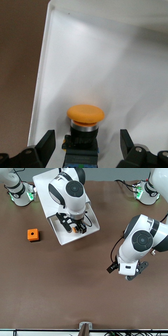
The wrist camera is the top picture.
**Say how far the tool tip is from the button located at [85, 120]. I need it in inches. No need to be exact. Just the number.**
2

